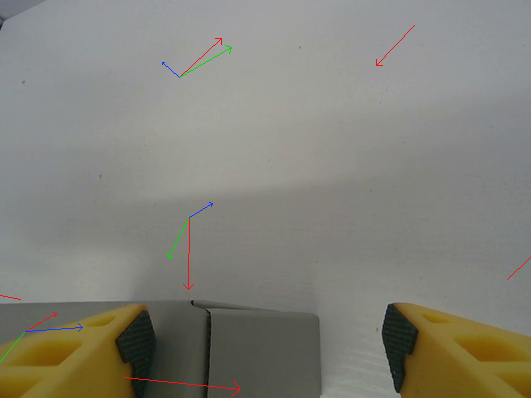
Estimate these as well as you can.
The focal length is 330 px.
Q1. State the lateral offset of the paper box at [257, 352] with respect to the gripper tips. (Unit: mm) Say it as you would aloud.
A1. Four millimetres left.

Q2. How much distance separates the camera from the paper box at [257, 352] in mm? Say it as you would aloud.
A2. One hundred fourteen millimetres.

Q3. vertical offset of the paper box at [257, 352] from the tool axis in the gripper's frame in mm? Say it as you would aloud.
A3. Twenty-six millimetres down.

